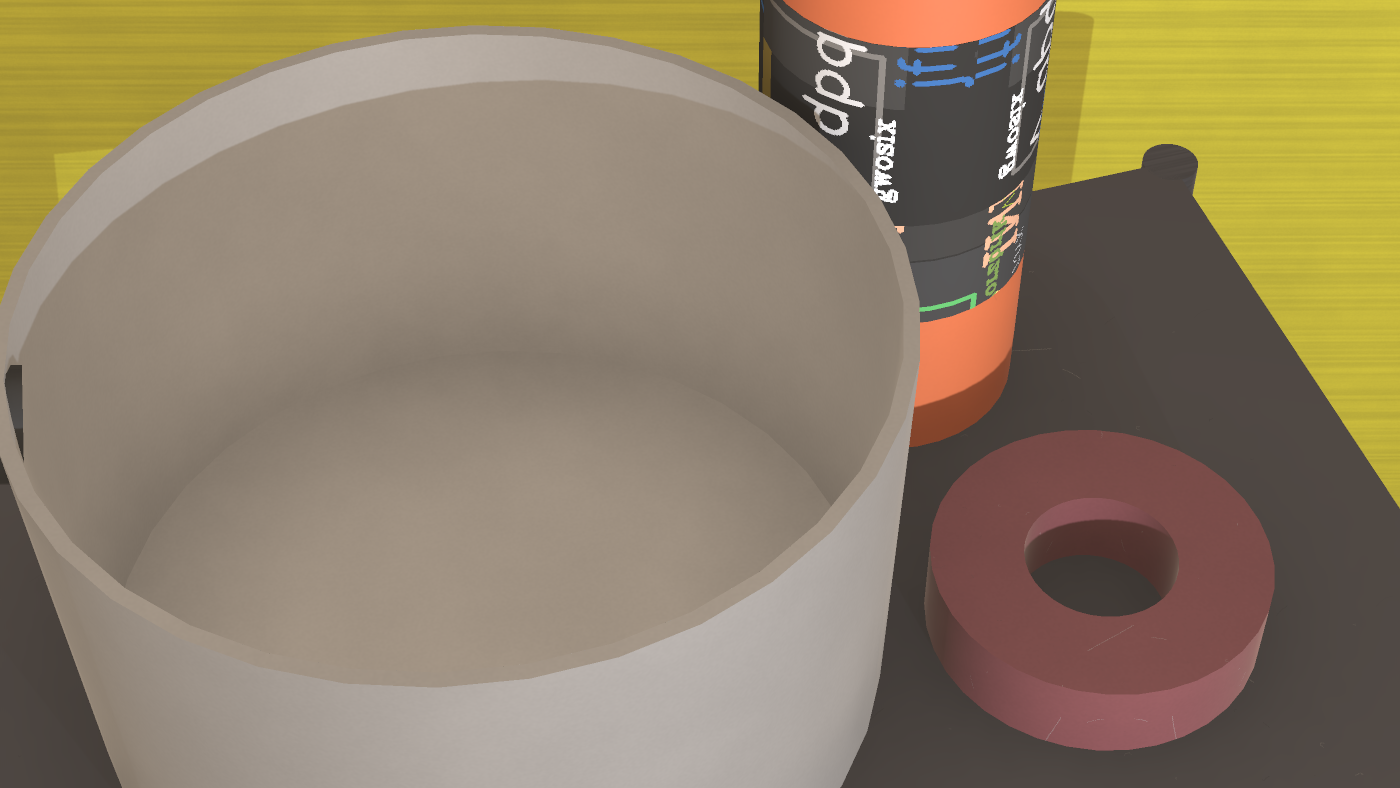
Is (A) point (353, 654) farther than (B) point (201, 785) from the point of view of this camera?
Yes

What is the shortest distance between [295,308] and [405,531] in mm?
56

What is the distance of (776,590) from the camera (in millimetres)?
406

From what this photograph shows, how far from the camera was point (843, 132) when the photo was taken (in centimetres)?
48.7

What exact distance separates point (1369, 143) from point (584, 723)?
64.9 cm

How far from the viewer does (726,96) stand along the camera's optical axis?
0.493 m

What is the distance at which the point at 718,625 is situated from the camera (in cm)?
40.1

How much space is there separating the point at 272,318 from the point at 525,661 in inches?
3.84

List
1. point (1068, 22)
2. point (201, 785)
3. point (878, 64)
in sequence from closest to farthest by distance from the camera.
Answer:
point (201, 785), point (878, 64), point (1068, 22)

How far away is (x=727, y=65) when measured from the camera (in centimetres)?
93.6

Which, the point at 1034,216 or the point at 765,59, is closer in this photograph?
the point at 765,59

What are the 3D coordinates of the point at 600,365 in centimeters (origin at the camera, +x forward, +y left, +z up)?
(56.4, 2.3, 0.7)

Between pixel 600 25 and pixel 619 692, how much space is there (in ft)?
1.824

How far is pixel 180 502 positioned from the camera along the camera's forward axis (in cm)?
53.6

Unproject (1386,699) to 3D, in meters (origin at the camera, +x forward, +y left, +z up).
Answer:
(0.503, -0.142, -0.063)

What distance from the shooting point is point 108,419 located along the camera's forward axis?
0.500m

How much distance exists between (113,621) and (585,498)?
148 millimetres

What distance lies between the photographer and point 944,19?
463 millimetres

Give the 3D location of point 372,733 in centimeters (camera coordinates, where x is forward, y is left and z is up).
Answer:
(39.9, 5.4, -5.6)

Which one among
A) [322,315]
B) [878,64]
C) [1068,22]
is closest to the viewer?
[878,64]

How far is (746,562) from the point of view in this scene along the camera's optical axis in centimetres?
52.3

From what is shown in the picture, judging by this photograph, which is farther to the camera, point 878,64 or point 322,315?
point 322,315

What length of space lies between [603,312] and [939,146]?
0.102 metres
